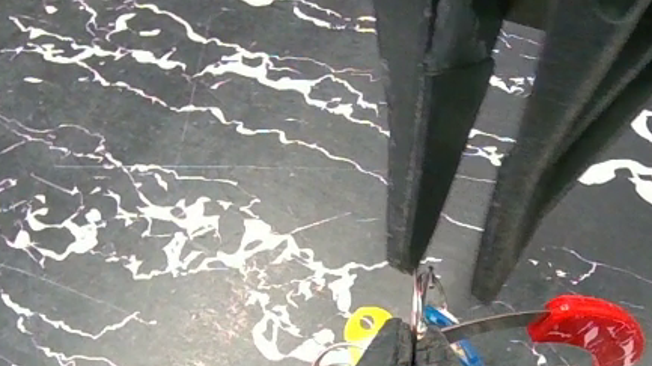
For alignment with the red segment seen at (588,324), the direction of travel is right.
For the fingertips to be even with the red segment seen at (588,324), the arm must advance 1 centimeter.
